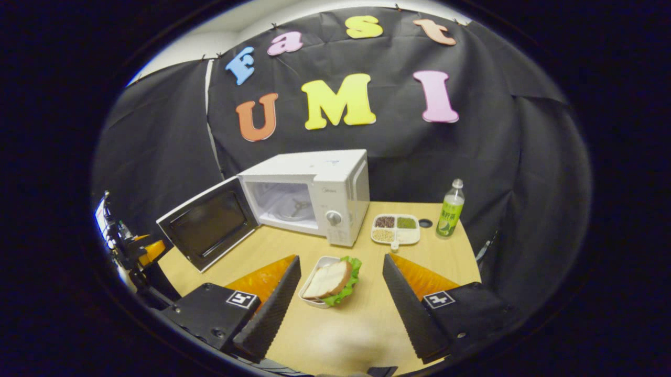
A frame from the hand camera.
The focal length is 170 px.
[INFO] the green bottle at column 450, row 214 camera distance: 40 cm
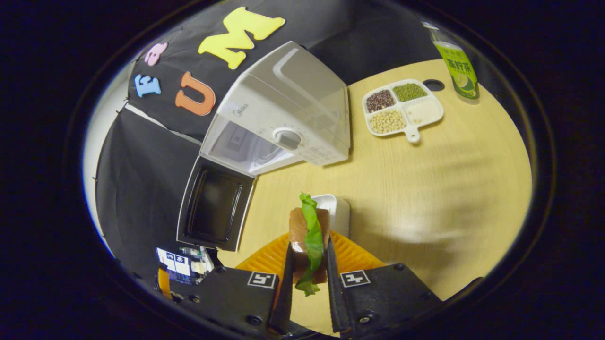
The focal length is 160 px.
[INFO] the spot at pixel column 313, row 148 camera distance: 25 cm
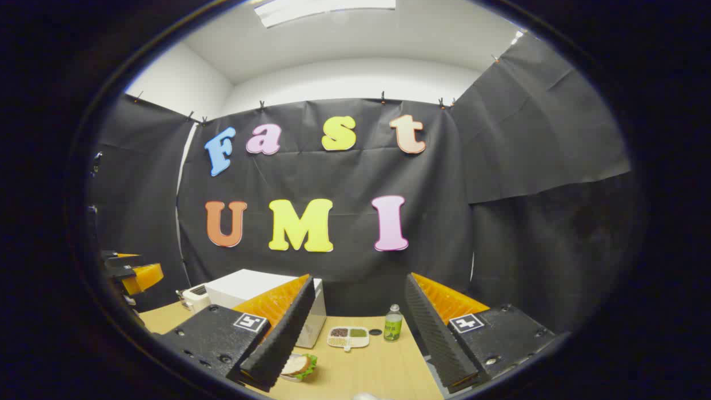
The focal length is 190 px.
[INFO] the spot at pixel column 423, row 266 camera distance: 86 cm
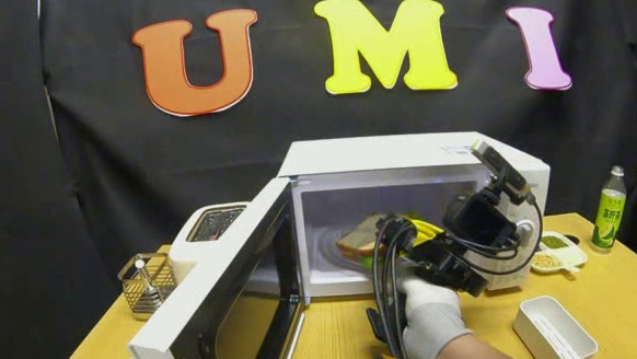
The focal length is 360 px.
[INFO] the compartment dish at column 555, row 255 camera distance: 58 cm
